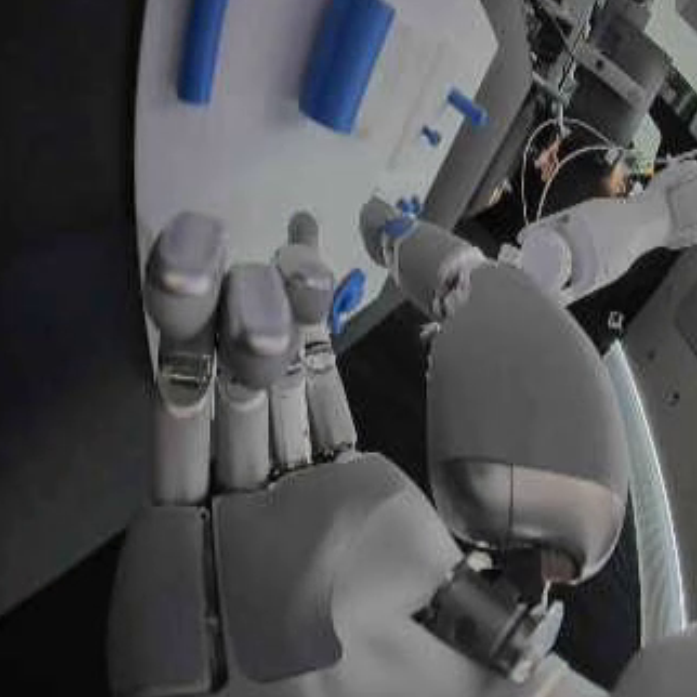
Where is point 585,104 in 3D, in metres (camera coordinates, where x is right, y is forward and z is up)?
(1.013, 0.798, 0.783)

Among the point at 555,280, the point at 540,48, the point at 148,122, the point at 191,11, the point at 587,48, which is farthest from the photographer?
the point at 540,48

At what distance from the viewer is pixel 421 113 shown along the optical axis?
22.4 cm

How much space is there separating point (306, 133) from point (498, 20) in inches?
11.59

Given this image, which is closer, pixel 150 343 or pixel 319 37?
pixel 319 37

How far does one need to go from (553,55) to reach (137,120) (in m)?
1.894

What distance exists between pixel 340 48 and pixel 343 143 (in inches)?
3.10

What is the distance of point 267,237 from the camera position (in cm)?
18.7

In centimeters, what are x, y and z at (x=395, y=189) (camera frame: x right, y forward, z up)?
(5.0, 29.4, 13.7)

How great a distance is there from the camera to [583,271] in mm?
358

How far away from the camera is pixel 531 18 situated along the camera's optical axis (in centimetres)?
84.6

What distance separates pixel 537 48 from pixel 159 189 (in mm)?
1875

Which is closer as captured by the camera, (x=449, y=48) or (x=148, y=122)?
(x=148, y=122)

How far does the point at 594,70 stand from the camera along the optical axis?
0.689 m

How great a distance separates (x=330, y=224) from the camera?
24.2 centimetres

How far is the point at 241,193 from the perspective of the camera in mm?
147

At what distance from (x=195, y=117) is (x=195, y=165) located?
20mm

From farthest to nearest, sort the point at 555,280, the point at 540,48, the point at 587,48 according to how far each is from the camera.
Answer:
1. the point at 540,48
2. the point at 587,48
3. the point at 555,280

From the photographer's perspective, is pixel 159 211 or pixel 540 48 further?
pixel 540 48

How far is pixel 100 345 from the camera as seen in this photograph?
13.3cm

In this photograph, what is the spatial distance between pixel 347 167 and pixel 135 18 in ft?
0.558

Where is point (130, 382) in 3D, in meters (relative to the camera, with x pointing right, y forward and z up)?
(-0.148, 0.170, -0.024)

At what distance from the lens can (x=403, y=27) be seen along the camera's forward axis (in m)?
0.144
